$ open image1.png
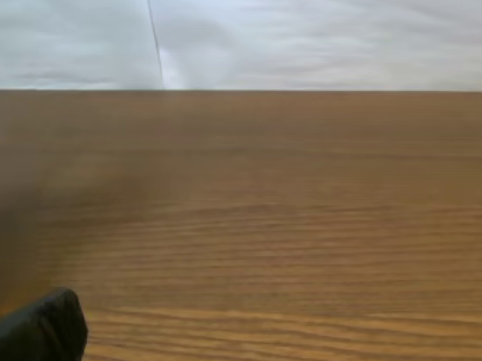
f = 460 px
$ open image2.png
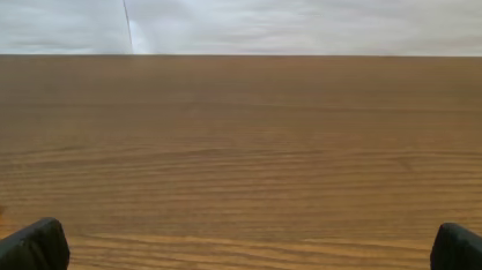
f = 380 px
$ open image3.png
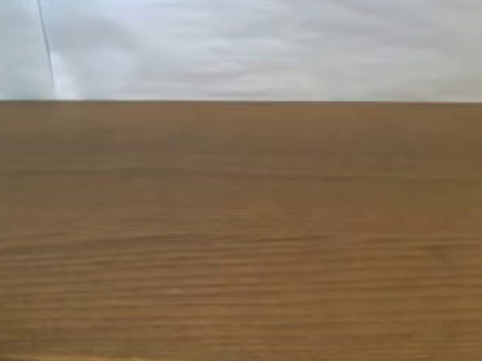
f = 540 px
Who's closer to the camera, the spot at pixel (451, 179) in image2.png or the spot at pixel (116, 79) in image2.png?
spot at pixel (451, 179) in image2.png

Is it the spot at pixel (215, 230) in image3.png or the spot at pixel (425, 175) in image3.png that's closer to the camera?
spot at pixel (215, 230) in image3.png

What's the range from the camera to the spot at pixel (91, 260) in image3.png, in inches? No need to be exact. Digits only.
15

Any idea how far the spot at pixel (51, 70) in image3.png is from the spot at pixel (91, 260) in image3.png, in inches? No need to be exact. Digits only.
13

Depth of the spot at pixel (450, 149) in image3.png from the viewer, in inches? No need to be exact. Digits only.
21

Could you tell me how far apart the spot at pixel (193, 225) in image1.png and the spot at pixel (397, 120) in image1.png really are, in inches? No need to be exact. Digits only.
11

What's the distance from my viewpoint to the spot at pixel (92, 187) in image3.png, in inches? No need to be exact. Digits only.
19

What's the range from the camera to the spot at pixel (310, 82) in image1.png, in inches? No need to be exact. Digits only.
25

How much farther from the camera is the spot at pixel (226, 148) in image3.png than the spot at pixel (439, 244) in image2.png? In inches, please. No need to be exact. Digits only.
18

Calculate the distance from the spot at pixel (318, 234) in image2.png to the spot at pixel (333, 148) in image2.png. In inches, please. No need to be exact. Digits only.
5

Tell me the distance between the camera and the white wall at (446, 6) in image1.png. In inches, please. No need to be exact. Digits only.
21

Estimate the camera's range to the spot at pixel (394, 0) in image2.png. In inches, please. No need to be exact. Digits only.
22

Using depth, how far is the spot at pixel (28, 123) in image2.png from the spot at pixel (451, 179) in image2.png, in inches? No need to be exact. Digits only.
19

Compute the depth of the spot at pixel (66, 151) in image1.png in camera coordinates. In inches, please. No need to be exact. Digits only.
21

